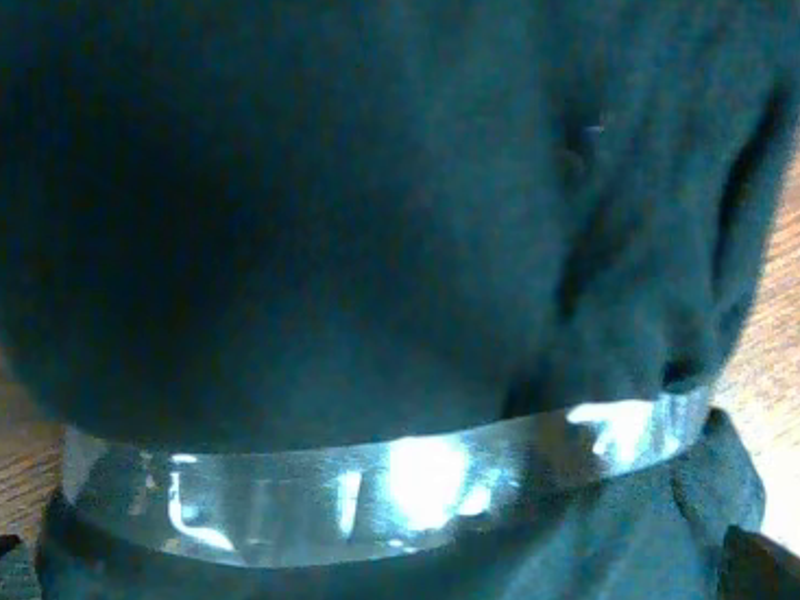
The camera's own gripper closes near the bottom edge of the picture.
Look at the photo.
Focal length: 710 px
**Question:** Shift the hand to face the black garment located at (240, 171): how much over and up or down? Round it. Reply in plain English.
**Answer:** 2 cm to the left and 5 cm up should do it.

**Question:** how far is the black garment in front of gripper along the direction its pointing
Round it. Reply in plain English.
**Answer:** 3 cm more.

